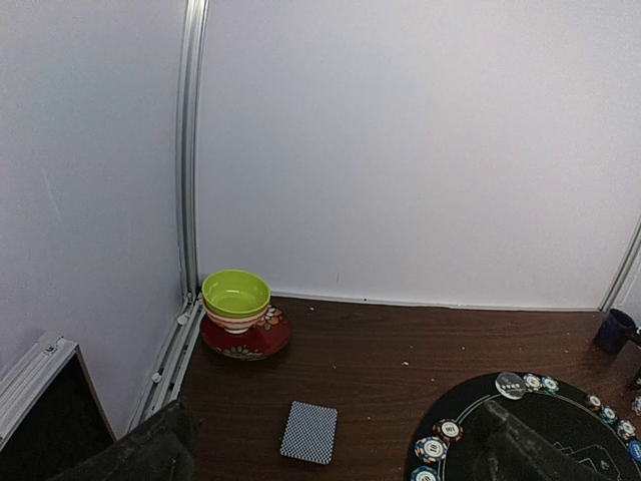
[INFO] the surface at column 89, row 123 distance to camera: 27 centimetres.
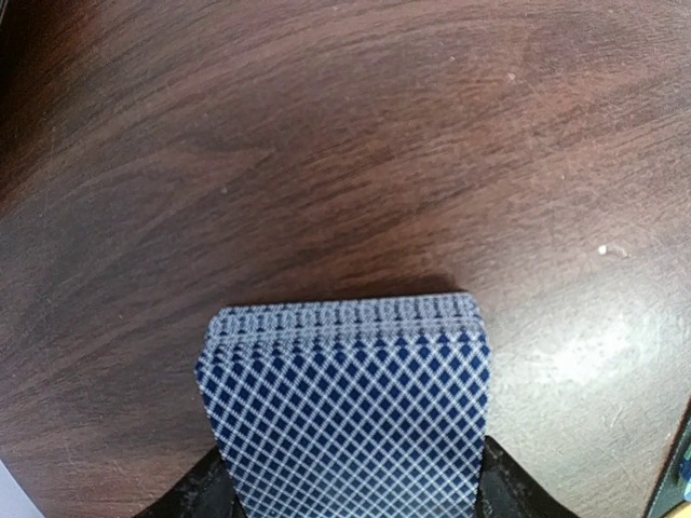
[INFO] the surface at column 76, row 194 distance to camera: 8 centimetres.
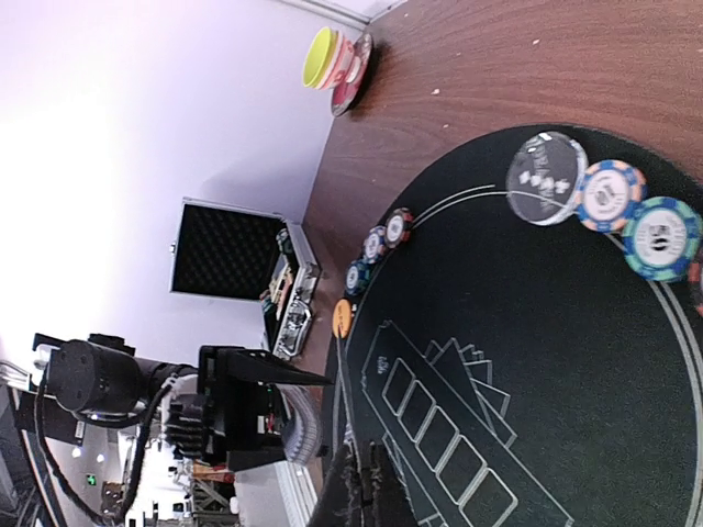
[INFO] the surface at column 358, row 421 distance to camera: 38 centimetres.
